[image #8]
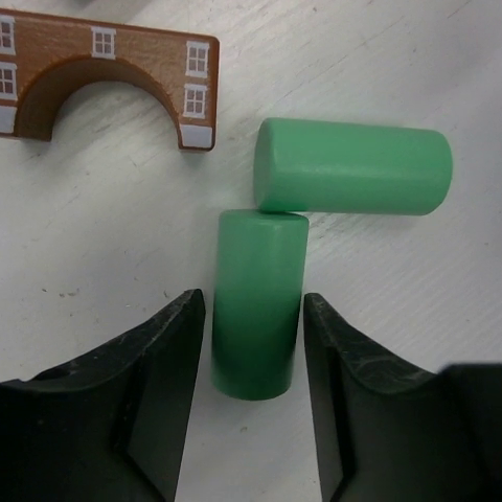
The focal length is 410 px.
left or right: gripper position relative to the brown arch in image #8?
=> right
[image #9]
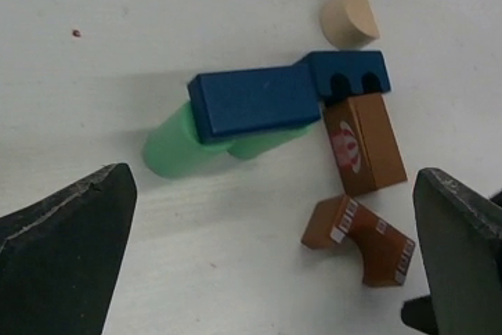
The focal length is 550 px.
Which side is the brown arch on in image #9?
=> right
